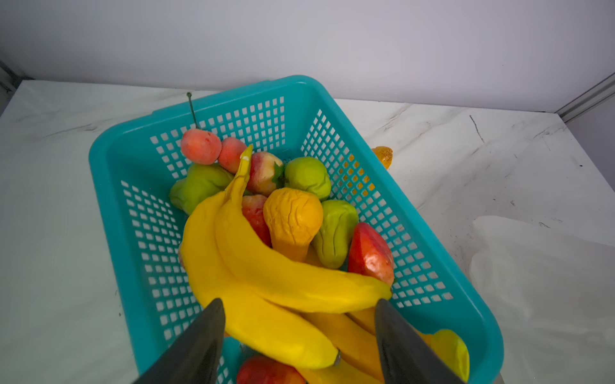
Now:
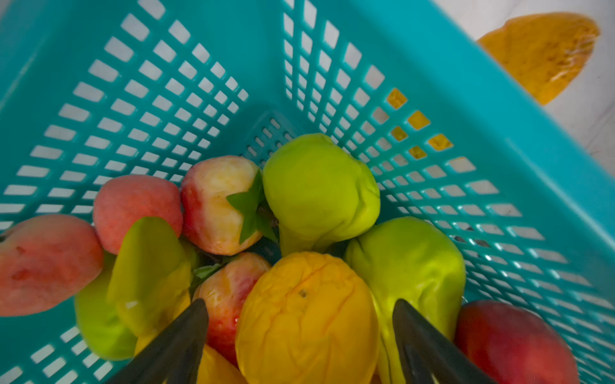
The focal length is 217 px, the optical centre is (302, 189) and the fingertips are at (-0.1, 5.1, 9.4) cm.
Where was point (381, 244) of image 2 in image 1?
[328, 202]
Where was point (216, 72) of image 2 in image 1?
[281, 126]
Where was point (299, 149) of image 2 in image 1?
[306, 159]
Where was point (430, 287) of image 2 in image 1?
[343, 213]
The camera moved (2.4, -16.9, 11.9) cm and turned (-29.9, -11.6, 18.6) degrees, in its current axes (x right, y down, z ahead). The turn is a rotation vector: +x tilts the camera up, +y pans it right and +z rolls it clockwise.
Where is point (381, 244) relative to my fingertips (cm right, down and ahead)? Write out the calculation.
Match in image 1: (328, 202)
Lens distortion: small
With the camera's turn undone = (328, 202) rotated by (29.9, 11.6, -18.6) degrees = (364, 61)
Shift in y = 61 - 244 = -183 px
Pixels from centre = 61 - 189 = -128 px
Depth = (focal length * move down - pixels from centre * move ahead) / shift = (217 * (-16.9) - (-128) * 11.9) / (-183) = (-3667.3 - (-1523.2)) / (-183) = -2144.1 / (-183) = 11.7 cm
Right of the camera: about 4.3 cm
Down from the camera: about 2.8 cm
Offset = (right, down, depth) - fingertips = (4.3, 2.8, 11.7) - (-0.1, 5.1, 9.4) = (4.4, -2.3, 2.3) cm
Would closing now pinch that exact spot? no
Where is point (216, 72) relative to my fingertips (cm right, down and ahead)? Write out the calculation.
Match in image 1: (281, 126)
Lens distortion: small
With the camera's turn undone = (281, 126) rotated by (29.9, 11.6, -18.6) degrees = (277, -24)
Shift in y = -24 - 72 = -96 px
Pixels from centre = -24 - 189 = -213 px
Depth = (focal length * move down - pixels from centre * move ahead) / shift = (217 * (-16.9) - (-213) * 11.9) / (-96) = (-3667.3 - (-2534.7)) / (-96) = -1132.6 / (-96) = 11.8 cm
Right of the camera: about -4.7 cm
Down from the camera: about -5.9 cm
Offset = (right, down, depth) - fingertips = (-4.7, -5.9, 11.8) - (-0.1, 5.1, 9.4) = (-4.6, -11.0, 2.4) cm
Would closing now pinch that exact spot? no
